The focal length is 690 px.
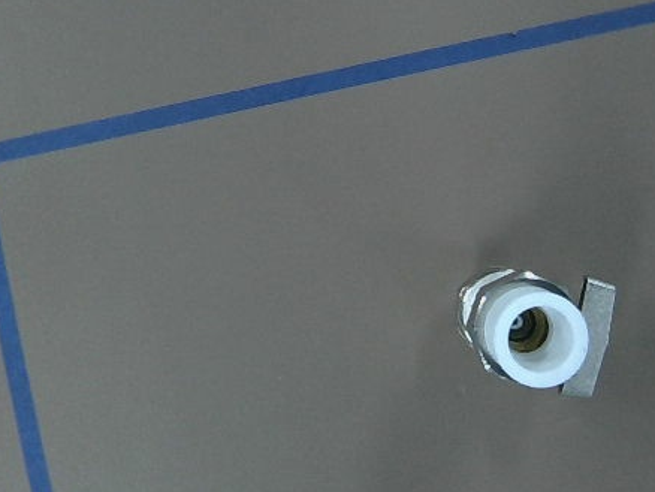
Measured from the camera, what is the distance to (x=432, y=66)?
1.100 ft

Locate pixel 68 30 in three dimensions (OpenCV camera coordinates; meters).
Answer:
(-0.127, -0.106, 0.344)

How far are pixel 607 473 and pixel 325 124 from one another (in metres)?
0.221

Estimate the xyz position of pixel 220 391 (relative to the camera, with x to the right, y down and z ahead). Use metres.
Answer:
(-0.052, 0.071, 0.348)

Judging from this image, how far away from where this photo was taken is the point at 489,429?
0.342 meters

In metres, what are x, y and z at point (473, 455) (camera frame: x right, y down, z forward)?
(0.072, 0.103, 0.344)

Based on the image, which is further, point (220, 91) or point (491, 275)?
point (220, 91)

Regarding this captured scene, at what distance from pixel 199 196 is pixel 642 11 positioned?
236 mm

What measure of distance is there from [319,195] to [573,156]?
0.415ft

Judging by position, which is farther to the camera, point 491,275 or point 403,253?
point 403,253

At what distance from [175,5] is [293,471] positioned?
9.32 inches

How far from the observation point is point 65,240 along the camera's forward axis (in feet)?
1.144

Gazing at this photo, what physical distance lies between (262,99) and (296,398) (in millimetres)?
148

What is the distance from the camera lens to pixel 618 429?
1.112ft

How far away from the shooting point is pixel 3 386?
1.161ft

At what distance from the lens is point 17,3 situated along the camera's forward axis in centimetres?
34.4

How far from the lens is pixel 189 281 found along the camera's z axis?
34.7 centimetres

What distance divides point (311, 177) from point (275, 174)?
1.8 centimetres

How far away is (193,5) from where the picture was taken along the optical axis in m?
0.340

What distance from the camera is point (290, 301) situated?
0.345 m

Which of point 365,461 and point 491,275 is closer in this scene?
point 491,275
